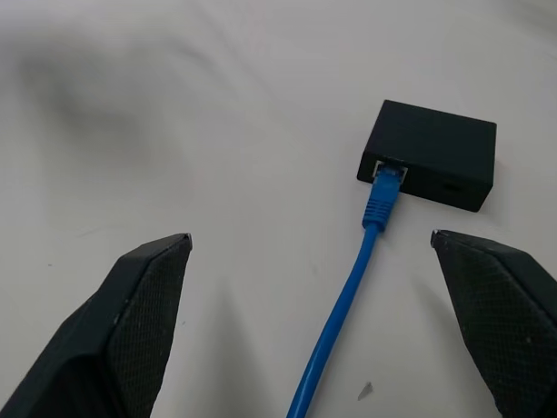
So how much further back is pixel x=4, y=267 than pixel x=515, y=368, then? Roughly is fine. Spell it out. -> Three inches
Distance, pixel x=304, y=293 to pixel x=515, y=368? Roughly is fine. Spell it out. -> Three inches
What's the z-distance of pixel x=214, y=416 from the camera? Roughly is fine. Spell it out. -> Four inches
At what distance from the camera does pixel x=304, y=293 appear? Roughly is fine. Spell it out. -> Five inches
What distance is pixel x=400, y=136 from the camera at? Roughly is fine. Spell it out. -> Six inches
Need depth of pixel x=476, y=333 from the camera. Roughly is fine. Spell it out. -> Three inches
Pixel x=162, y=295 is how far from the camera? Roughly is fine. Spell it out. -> Three inches
